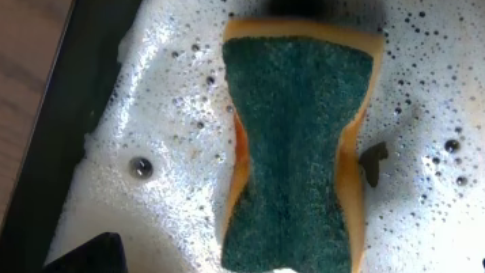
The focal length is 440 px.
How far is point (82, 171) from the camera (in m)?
0.187
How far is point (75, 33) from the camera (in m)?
0.146
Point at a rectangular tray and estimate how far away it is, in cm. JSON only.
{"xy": [95, 22], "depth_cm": 15.4}
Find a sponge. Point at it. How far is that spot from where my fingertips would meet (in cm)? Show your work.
Where the fingertips would meet: at (301, 259), depth ≈ 9.5 cm
Sponge: at (298, 165), depth ≈ 14.5 cm
Ahead = object depth - fingertip depth = 14.5 - 9.5 = 5.0 cm
Right of the fingertips ≈ -0.2 cm
Down from the fingertips ≈ -1.4 cm
Distance = √(ahead² + right² + down²) = √(5.0² + (-0.2)² + (-1.4)²) = 5.2 cm
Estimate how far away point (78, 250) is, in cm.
8.1
